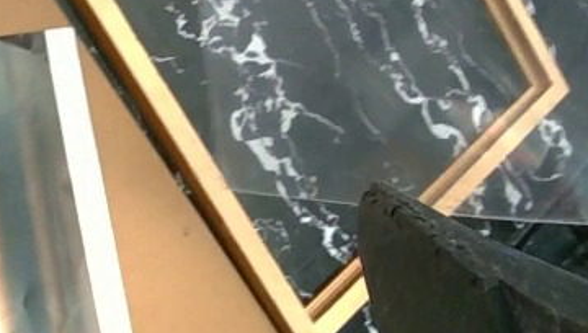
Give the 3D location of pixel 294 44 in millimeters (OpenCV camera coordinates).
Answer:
(-1, -86, 498)

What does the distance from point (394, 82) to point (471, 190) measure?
100 mm

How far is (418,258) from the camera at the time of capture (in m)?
0.119

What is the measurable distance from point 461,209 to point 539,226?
9.1 centimetres

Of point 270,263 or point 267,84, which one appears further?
point 267,84

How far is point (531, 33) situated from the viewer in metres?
0.627

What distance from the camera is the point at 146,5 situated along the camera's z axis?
433 mm

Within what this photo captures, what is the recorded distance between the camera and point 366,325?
1.678 ft

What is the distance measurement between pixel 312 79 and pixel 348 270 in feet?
0.436

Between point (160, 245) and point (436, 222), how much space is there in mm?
320

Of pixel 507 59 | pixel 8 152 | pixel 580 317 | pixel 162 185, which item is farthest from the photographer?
pixel 507 59

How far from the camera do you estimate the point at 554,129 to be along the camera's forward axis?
64.8 cm

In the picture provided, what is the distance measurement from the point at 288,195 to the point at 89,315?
6.18 inches

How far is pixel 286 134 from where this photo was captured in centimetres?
48.6

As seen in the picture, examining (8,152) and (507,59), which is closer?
(8,152)

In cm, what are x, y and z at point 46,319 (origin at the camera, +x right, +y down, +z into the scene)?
(-13.6, 8.4, 37.9)

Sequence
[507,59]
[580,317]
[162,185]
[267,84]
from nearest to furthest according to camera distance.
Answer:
[580,317] → [162,185] → [267,84] → [507,59]

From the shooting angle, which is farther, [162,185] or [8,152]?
[162,185]

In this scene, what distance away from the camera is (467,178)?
562 mm

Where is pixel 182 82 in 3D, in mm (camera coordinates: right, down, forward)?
(-72, -54, 444)

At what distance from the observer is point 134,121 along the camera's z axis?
41.8 centimetres

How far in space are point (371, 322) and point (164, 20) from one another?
9.91 inches

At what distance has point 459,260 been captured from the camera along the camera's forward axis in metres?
0.105
